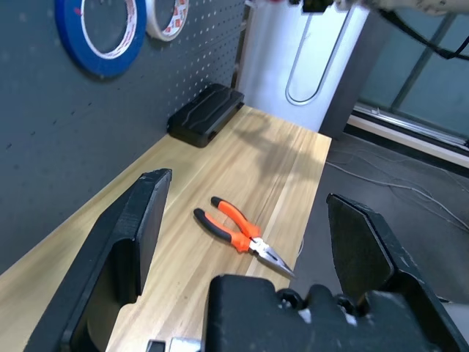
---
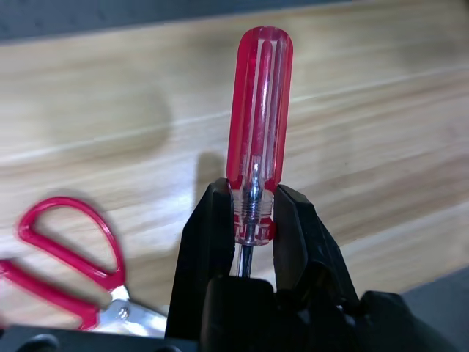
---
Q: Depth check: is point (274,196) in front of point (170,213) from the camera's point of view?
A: yes
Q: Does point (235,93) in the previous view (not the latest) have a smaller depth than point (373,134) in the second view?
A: no
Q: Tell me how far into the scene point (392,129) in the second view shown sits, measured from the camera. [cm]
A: 27.1
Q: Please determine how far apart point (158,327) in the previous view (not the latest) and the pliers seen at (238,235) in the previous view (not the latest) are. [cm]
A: 14.7
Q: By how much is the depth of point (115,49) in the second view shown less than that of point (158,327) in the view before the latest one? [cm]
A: 5.0
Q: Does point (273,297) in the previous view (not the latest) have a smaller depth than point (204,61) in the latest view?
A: yes
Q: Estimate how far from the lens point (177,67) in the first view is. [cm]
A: 48.0
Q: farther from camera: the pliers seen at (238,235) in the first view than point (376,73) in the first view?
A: no
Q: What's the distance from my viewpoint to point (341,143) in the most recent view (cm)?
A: 26.1
